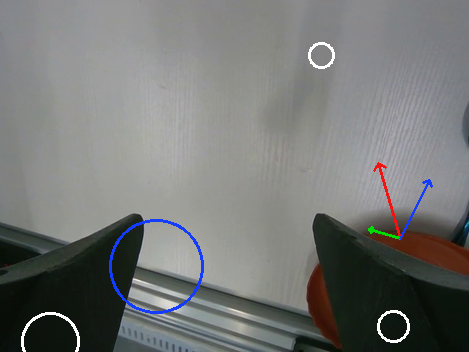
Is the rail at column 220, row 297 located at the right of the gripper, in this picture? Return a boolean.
False
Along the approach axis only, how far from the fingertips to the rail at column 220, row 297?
Approx. 1.6 inches
